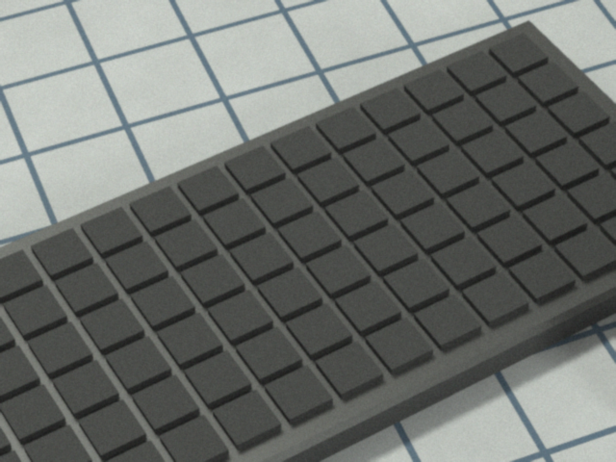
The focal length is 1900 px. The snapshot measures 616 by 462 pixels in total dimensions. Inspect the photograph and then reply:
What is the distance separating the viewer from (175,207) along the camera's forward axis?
0.66 meters

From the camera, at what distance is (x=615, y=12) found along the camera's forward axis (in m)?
0.75

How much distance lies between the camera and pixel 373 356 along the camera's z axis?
0.62 meters

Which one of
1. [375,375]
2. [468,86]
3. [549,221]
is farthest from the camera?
[468,86]

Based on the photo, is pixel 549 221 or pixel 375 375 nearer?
pixel 375 375

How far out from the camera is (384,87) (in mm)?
706

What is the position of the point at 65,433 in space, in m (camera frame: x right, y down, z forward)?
(-0.076, 0.064, 0.597)

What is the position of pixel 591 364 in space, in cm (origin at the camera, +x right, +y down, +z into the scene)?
(9.4, 4.4, 63.2)

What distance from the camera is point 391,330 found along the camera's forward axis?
2.041 ft

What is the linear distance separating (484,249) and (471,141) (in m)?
0.05

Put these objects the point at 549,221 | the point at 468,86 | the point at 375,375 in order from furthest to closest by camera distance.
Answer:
the point at 468,86 → the point at 549,221 → the point at 375,375

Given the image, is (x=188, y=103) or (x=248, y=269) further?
(x=188, y=103)

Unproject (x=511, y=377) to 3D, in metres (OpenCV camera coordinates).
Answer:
(0.067, 0.049, 0.629)

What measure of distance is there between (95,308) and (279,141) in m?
0.10

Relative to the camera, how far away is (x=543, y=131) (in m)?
0.68

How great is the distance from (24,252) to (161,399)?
82 mm

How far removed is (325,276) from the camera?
639 millimetres

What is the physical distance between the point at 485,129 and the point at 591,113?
39 millimetres

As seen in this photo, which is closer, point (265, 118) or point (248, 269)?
point (248, 269)

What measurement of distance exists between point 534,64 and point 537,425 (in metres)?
0.16

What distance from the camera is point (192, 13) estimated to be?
2.486 ft

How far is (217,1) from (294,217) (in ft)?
0.45

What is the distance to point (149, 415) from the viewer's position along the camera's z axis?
601mm
